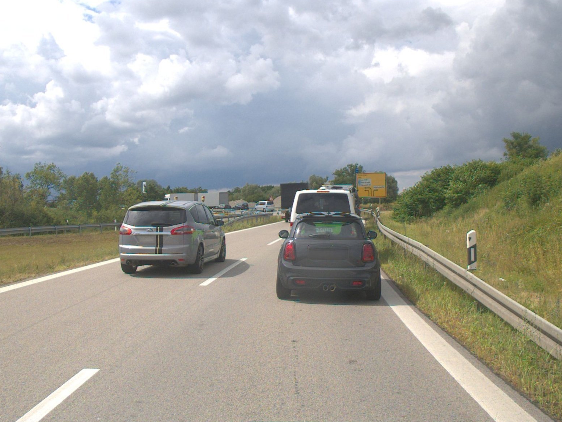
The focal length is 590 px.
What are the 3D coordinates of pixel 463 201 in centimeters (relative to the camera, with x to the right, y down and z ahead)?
(1544, -72, 5013)

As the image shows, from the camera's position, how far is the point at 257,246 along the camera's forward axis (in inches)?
877

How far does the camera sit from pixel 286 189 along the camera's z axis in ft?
164

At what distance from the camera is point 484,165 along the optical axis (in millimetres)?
49368

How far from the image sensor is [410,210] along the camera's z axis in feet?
190

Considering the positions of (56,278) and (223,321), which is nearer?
(223,321)

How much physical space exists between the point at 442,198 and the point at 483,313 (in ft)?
163

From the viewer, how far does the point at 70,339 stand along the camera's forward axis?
6.76 metres

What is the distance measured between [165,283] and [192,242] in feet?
4.14

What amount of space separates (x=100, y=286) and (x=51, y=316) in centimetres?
303

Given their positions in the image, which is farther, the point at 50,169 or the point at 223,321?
the point at 50,169

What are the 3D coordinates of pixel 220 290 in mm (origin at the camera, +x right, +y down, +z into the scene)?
(-1096, 1383, 10645)

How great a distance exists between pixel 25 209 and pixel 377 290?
56.6 m

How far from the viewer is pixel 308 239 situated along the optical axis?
9.51 m

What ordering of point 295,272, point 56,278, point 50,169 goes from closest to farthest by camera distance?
1. point 295,272
2. point 56,278
3. point 50,169

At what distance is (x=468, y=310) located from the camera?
27.4ft

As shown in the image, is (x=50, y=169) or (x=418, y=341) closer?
(x=418, y=341)

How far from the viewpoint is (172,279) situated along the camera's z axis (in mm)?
12270

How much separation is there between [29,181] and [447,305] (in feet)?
233

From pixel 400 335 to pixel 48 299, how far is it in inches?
235

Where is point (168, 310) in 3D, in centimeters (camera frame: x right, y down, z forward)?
(-166, 140, 864)

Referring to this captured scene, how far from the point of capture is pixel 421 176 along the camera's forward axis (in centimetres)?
6269

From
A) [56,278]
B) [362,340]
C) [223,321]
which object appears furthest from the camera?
[56,278]
